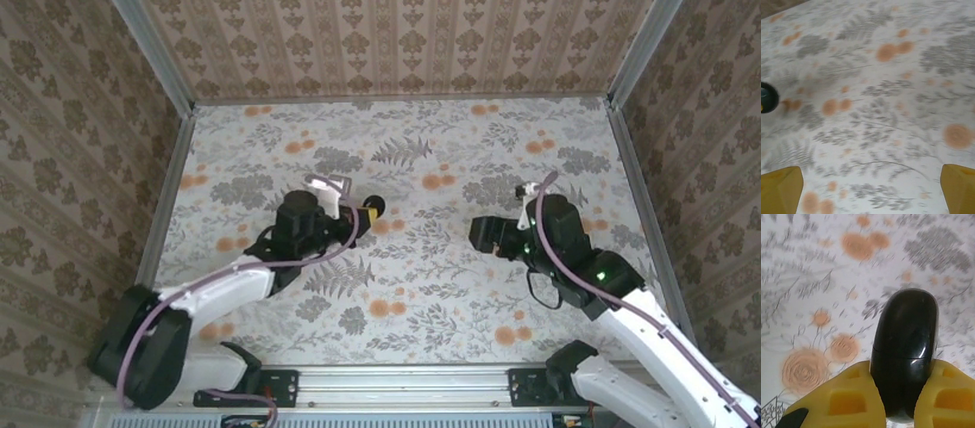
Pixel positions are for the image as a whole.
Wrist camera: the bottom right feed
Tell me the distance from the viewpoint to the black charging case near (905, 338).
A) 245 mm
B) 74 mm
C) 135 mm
B) 74 mm
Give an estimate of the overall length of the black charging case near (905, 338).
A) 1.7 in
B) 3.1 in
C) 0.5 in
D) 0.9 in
A) 1.7 in
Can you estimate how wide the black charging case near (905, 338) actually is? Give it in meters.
0.019 m
